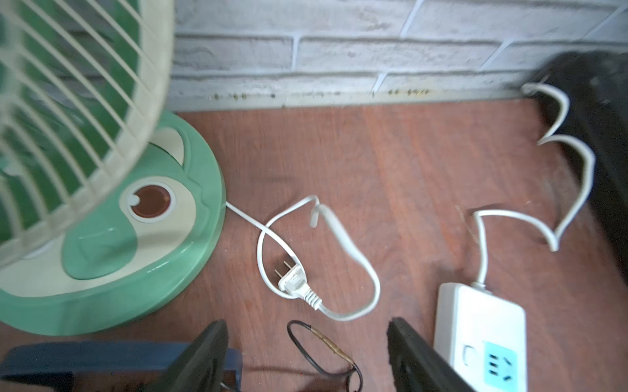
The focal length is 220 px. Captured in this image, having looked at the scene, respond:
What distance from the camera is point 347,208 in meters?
0.27

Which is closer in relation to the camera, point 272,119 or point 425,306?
point 425,306

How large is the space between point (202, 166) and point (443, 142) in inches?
12.51

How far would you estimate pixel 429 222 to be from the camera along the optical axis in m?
0.28

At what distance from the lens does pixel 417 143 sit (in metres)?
0.31

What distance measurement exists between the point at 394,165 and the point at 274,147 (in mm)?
159

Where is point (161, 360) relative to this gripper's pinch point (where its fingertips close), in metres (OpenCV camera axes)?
(-0.084, 0.035, 0.027)

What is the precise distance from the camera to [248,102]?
11.21 inches

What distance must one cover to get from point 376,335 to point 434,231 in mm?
136

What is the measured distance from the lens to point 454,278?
25.9cm

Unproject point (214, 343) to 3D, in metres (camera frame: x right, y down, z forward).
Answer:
(-0.036, 0.051, 0.082)

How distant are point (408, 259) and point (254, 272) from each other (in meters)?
0.18

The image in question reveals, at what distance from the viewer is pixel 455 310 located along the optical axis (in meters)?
0.22

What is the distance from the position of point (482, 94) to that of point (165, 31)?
0.45 m

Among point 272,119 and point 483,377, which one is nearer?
point 483,377

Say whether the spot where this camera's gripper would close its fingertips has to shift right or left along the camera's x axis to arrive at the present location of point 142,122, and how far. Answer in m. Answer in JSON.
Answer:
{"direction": "left", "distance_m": 0.090}

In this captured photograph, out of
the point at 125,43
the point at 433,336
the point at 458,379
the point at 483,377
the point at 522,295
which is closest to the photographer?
the point at 458,379

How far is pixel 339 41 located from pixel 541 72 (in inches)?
14.11

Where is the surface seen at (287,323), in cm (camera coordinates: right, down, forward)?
(-2.3, 11.8, 21.9)

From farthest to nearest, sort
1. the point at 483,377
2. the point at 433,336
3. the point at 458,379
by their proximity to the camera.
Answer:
the point at 433,336 → the point at 483,377 → the point at 458,379

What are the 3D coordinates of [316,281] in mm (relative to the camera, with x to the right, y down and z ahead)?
(6, 85, 235)

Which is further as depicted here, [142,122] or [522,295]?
[522,295]

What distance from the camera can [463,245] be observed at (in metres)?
0.27

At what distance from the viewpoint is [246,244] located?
0.23 meters

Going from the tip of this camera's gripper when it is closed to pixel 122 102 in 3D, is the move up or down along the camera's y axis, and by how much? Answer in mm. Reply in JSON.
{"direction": "up", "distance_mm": 99}

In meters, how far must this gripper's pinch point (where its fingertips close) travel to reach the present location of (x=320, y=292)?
0.14

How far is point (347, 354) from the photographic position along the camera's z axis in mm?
220
